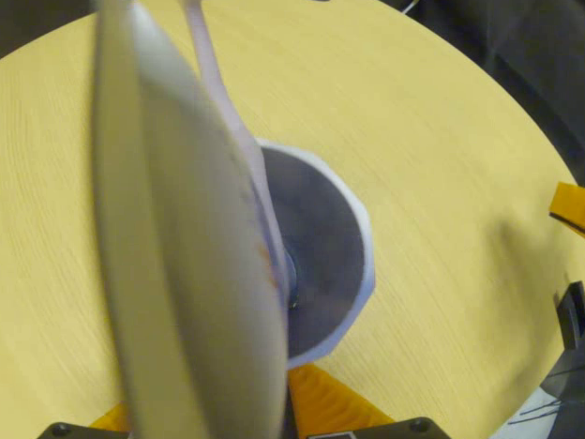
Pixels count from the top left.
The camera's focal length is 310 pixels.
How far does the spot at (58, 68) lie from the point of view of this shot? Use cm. 29.6 centimetres
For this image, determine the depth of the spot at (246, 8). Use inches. 15.1 inches
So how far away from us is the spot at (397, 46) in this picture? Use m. 0.384 metres
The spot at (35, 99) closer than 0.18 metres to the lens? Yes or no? no
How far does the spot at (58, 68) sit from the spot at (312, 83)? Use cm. 38.8 centimetres
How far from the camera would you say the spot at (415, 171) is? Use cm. 28.9 centimetres
